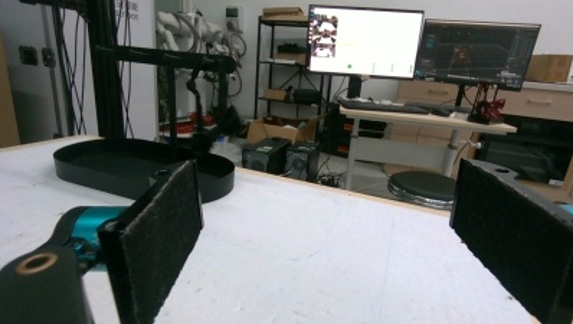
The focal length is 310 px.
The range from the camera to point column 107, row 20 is one hundred twenty-nine centimetres.
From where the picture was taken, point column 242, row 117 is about three hundred seventy-five centimetres away.
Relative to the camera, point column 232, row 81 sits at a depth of three hundred forty centimetres.
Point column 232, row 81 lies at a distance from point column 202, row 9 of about ninety-nine centimetres.
